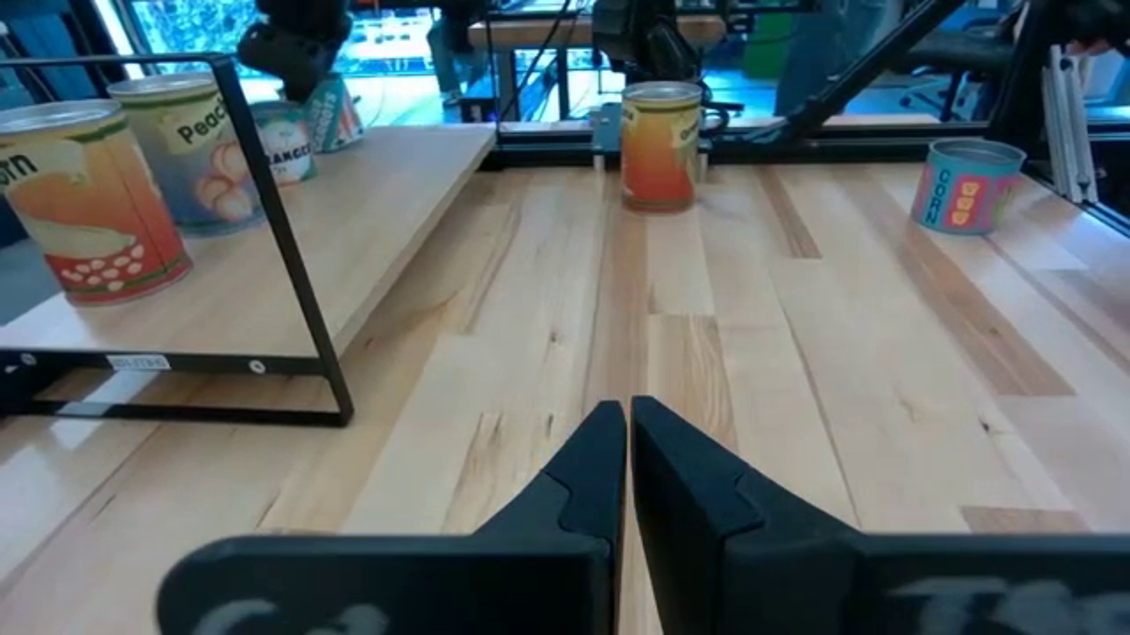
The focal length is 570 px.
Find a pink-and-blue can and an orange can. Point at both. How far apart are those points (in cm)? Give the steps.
Pink-and-blue can: at (971, 175), depth ≈ 42.6 cm
Orange can: at (661, 108), depth ≈ 45.8 cm
Offset in the image plane ≈ 23.7 cm
Depth offset = 45.8 − 42.6 = 3.2 cm
Distance = √(offset in the image plane² + depth offset²) = √(23.7² + 3.2²) = 23.9 cm
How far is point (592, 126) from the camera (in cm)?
65.2
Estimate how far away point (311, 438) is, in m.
0.297
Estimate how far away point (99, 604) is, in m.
0.225
